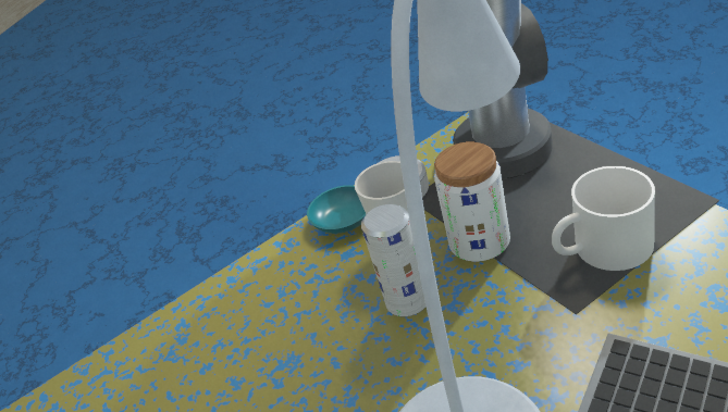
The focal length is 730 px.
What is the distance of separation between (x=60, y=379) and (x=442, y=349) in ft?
1.768

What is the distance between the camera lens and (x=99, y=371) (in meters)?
0.903

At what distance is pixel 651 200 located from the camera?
782mm

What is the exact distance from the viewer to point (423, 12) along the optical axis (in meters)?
0.524

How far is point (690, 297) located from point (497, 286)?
8.27 inches

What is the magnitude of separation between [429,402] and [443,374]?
0.124m

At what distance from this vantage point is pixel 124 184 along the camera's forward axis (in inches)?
108.71

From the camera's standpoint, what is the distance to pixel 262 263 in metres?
0.986

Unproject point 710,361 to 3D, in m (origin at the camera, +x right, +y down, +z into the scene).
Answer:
(0.334, 0.150, 0.695)

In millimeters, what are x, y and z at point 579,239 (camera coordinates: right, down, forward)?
(250, 39, 838)

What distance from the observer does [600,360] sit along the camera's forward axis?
72.6cm

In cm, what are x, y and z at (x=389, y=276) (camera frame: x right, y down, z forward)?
(2.8, 7.8, 80.8)

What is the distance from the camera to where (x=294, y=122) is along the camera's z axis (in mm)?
2827

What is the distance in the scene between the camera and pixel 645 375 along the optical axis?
2.285 ft

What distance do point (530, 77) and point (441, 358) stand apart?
0.464 m

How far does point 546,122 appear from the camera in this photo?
1021 millimetres
